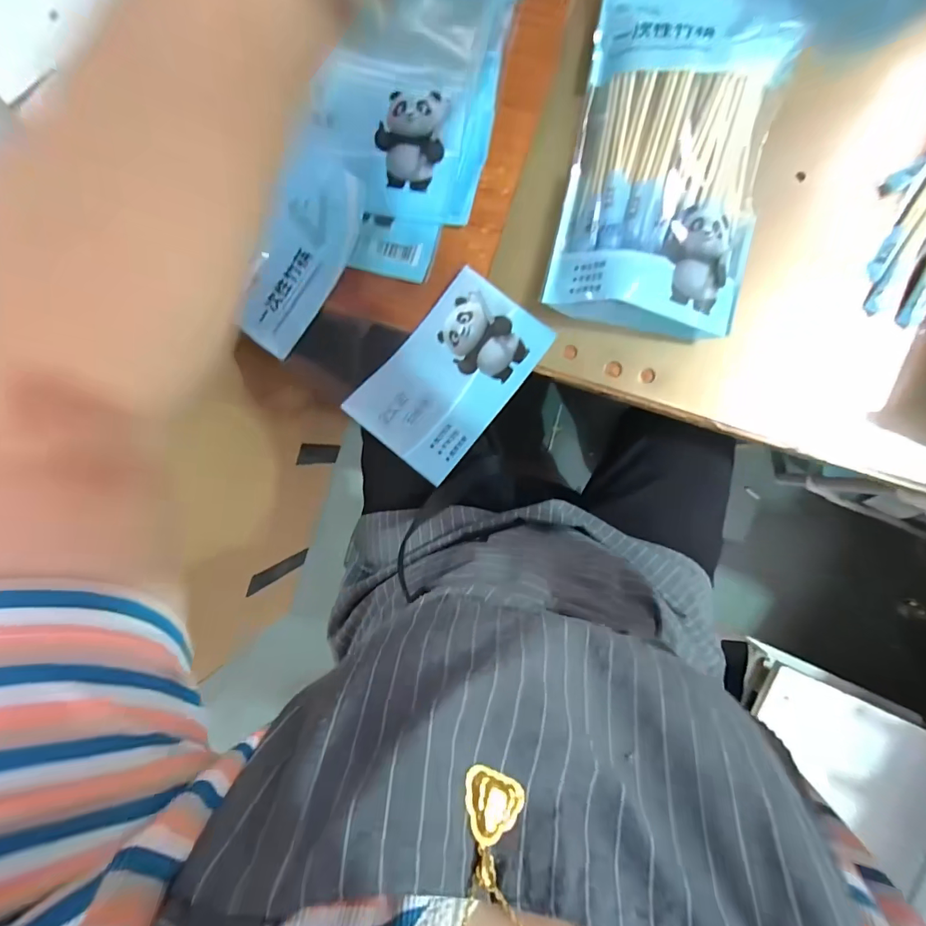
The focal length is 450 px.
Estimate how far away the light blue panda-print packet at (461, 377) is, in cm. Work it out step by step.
Opposite edges: (510, 298), (387, 449)
Real size ≈ 20.2 cm
Size in pixels = sqrt((510 - 387)^2 + (449 - 298)^2) = 195 px
Distance from the camera = focal length * real size / size in pixels = 450 * 20.2 / 195 = 46.6 cm
